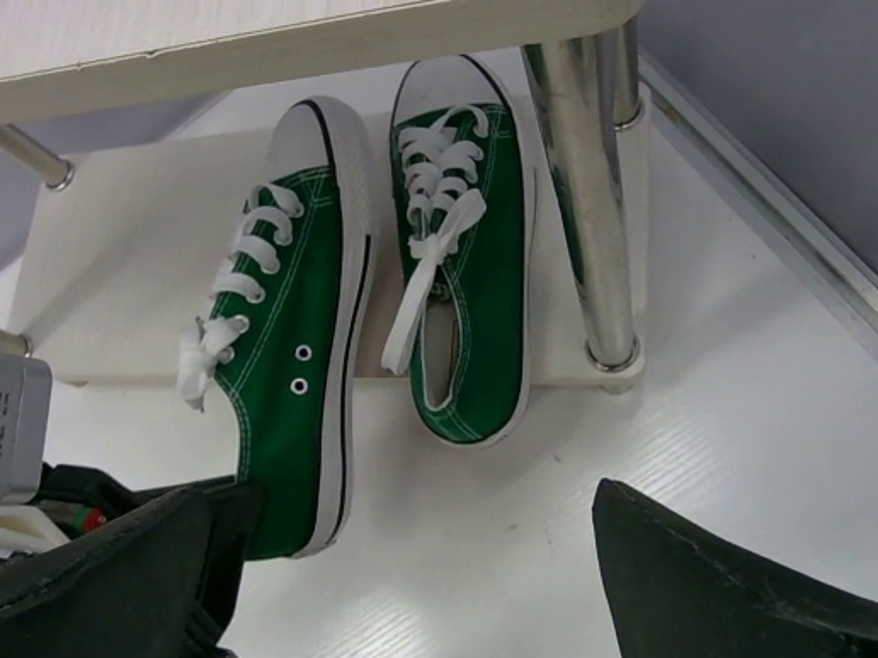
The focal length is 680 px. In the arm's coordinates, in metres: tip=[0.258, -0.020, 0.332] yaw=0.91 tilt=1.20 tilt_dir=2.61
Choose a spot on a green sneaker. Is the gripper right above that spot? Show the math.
Green sneaker: at (276, 339)
Going straight down, the gripper lands at: (573, 581)
Offset right in the picture ≈ -0.117 m
Offset up in the picture ≈ 0.113 m
Picture right, in the arm's axes = (cos(yaw), sin(yaw)) = (cos(0.91), sin(0.91)) = (0.614, 0.790)
Picture up, in the arm's axes = (-sin(yaw), cos(yaw)) = (-0.790, 0.614)
Move = offset right · picture right + offset up · picture up = -0.117 · (0.614, 0.790) + 0.113 · (-0.790, 0.614) = (-0.161, -0.023) m
Target = tip + move = (0.258, -0.020) + (-0.161, -0.023) = (0.097, -0.043) m
Distance to move = √((-0.161)² + (-0.023)²) = 0.163 m
Lined up (within 0.02 m)? 0.163 ≥ 0.02, so no
